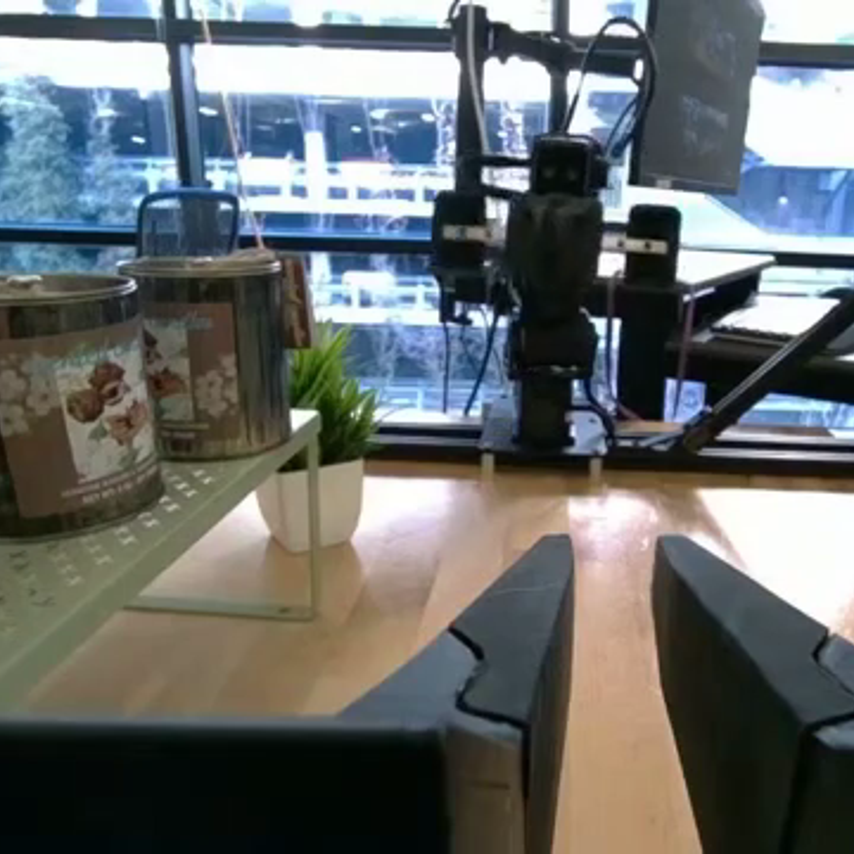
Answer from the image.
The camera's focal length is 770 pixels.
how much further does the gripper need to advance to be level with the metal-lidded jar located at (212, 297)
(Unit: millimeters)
I'd say 260mm.
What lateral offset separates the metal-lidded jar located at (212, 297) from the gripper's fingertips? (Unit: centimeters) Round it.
For the metal-lidded jar located at (212, 297): 16cm to the left.
